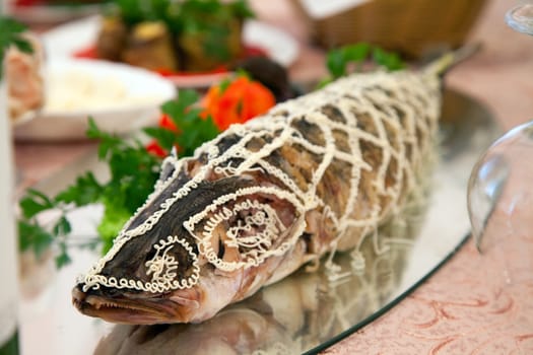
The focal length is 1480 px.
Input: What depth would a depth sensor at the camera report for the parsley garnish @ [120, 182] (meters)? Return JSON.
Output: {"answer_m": 1.019}
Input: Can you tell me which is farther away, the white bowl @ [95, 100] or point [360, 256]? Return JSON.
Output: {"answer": "white bowl @ [95, 100]"}
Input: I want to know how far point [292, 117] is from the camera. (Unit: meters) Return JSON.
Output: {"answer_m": 1.011}
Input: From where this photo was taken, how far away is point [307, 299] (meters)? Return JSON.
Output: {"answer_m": 0.974}
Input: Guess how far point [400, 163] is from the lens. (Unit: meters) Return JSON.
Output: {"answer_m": 1.073}
